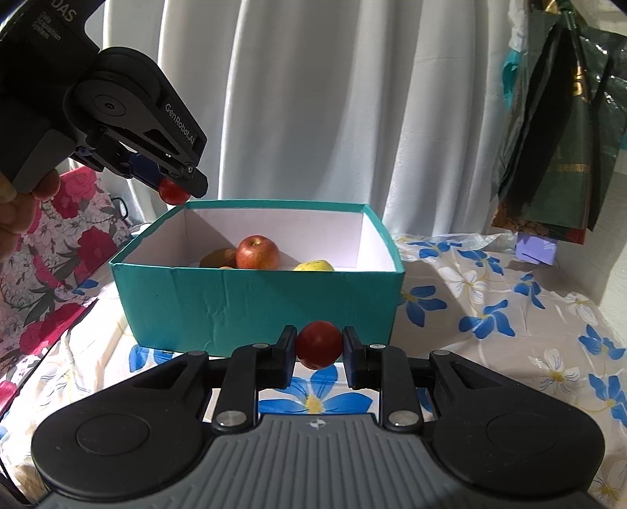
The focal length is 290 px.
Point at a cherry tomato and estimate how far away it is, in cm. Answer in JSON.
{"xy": [318, 342], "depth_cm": 12.2}
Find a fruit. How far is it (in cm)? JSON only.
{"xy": [255, 251], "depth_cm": 39.3}
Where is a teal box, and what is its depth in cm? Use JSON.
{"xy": [179, 306], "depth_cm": 25.4}
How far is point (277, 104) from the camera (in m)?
0.48
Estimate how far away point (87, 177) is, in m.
0.42
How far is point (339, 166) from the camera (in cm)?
55.4
